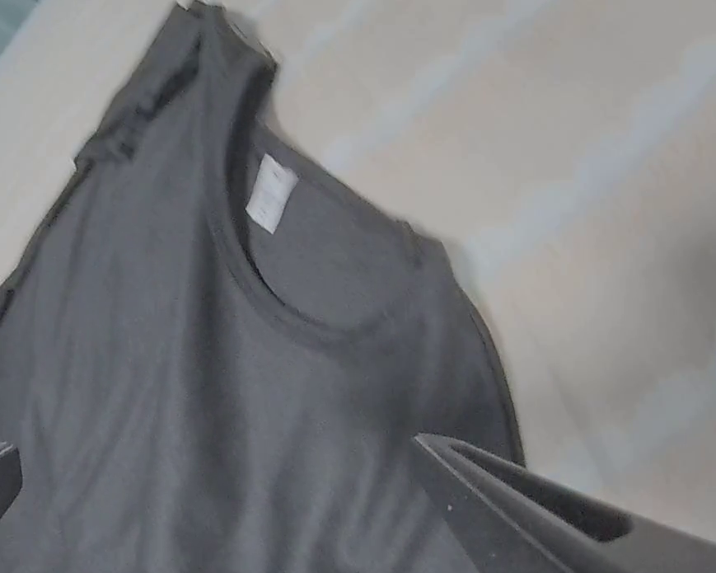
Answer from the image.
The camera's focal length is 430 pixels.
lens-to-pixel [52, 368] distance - 25.8cm.
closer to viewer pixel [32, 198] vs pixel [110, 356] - Pixel [110, 356].
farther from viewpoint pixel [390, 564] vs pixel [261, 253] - Pixel [261, 253].
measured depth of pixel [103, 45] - 38.1cm.
